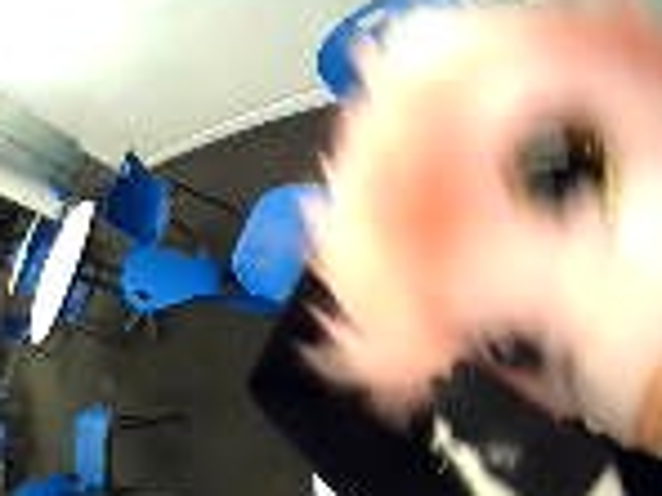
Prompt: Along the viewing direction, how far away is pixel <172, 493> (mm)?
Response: 1478

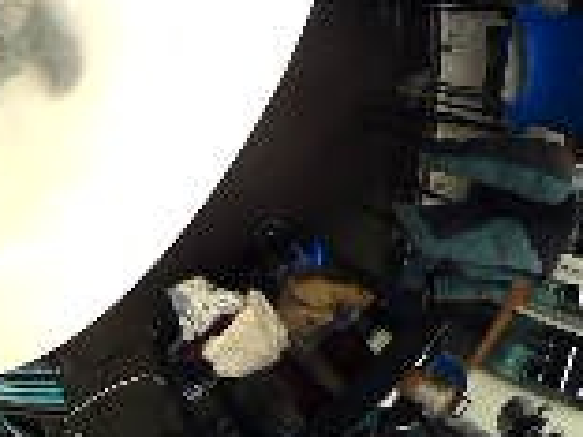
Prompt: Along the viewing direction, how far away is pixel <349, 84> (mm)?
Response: 1251

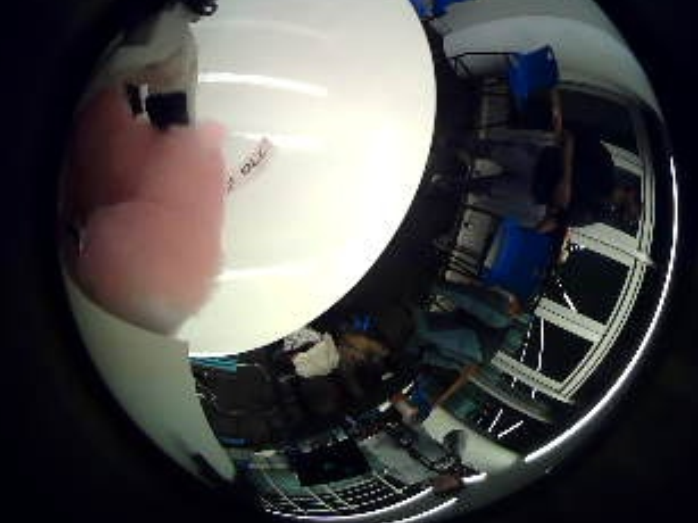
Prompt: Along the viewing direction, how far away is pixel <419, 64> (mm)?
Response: 178

